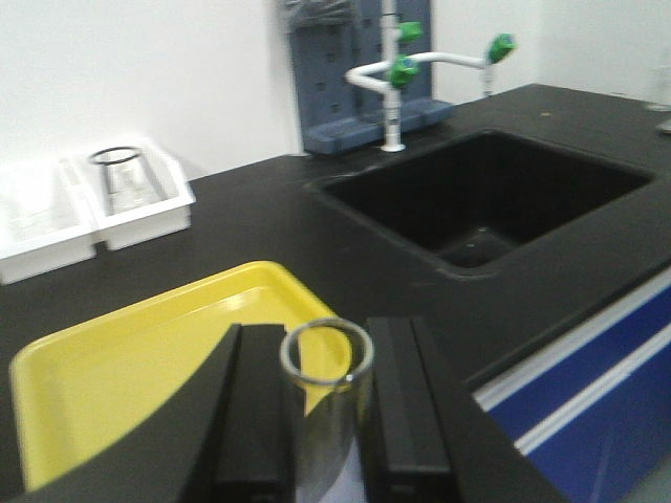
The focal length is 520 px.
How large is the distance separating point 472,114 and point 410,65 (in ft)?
1.758

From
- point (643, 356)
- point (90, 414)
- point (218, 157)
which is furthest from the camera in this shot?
point (218, 157)

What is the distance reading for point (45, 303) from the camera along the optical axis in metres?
0.734

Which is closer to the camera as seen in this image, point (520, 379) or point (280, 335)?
point (280, 335)

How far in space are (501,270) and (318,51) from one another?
0.656 m

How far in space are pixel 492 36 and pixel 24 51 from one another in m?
1.139

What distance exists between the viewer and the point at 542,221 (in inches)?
46.58

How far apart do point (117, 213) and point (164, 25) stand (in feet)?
1.193

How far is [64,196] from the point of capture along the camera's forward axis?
2.940 ft

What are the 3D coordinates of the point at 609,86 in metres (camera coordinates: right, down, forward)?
(0.766, -0.386, 1.407)

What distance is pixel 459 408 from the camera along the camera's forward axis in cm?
9.1

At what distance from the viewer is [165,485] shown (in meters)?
0.067

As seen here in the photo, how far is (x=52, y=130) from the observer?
0.930 metres

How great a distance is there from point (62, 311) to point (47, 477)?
0.313m

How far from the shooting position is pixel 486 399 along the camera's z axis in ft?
2.016

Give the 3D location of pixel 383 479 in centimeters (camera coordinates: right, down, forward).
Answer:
(0.9, 4.0, 8.3)

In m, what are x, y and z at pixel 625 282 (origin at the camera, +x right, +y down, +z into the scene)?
(0.385, 0.068, 0.671)

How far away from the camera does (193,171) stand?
110.2cm

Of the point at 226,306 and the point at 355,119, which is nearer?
the point at 226,306

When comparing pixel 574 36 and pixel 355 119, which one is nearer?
pixel 355 119

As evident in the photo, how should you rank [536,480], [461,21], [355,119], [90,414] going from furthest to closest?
1. [461,21]
2. [355,119]
3. [90,414]
4. [536,480]

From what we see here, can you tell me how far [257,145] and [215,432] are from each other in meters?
1.107

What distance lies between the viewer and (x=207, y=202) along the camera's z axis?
99.6cm
